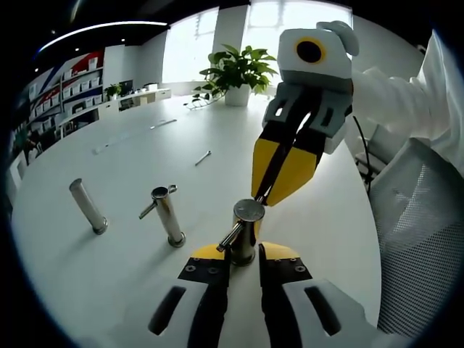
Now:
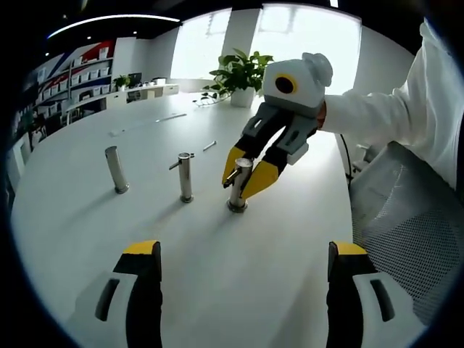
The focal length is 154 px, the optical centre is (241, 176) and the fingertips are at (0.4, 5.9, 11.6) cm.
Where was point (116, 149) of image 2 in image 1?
[81, 182]
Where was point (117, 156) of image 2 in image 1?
[84, 191]
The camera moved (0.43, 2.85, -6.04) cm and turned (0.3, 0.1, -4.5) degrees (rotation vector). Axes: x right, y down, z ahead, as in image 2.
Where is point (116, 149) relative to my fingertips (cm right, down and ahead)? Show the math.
Match in image 1: (81, 182)
Lens distortion: too large to triangulate
Depth ≈ 14.6 cm
Right of the camera ≈ -16.0 cm
Down from the camera ≈ -3.5 cm
Offset = (right, down, depth) - fingertips = (-16.0, -3.5, 14.6) - (0.4, 5.9, 11.6) = (-16.4, -9.4, 3.0) cm
Between the fingers? no
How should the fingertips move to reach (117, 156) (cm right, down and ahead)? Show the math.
Match in image 1: (84, 191)
Lens distortion: too large to triangulate
Depth ≈ 15.0 cm
Right of the camera ≈ -16.1 cm
Down from the camera ≈ -2.6 cm
Offset = (right, down, depth) - fingertips = (-16.1, -2.6, 15.0) - (0.4, 5.9, 11.6) = (-16.5, -8.5, 3.4) cm
Between the fingers? no
